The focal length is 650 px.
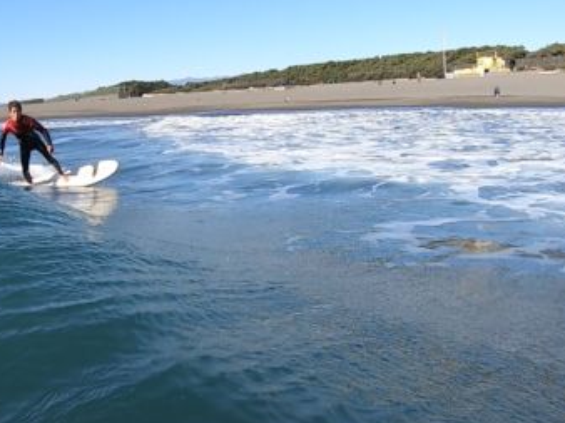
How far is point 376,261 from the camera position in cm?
773

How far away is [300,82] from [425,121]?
38.5 meters

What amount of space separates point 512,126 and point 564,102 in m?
11.3

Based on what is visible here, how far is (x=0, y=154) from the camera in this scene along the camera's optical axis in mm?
14229

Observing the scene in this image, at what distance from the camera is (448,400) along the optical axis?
14.8 ft

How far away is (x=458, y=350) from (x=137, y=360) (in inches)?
97.0

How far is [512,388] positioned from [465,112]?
29615 mm

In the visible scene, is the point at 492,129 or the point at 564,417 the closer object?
the point at 564,417

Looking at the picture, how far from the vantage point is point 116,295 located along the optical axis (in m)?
6.14

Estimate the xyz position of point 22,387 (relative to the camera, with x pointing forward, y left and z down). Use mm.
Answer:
(4368, 1741, 1166)

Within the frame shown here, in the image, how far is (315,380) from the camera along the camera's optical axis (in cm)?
471

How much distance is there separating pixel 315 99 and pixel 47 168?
31620 mm

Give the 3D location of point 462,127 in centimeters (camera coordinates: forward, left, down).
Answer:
(2494, -670, -319)

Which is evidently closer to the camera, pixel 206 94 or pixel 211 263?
pixel 211 263

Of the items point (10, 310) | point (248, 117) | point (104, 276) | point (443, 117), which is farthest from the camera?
point (248, 117)

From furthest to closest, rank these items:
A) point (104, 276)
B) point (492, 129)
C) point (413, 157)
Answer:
1. point (492, 129)
2. point (413, 157)
3. point (104, 276)

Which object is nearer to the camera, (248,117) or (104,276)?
(104,276)

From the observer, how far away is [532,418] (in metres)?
4.28

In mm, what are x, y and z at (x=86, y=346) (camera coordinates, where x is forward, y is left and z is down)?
(4933, 1485, 1012)

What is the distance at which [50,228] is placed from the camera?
8688 mm

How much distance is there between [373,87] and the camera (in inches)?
1947

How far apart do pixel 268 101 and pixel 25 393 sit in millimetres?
44659

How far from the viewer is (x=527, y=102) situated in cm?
3512
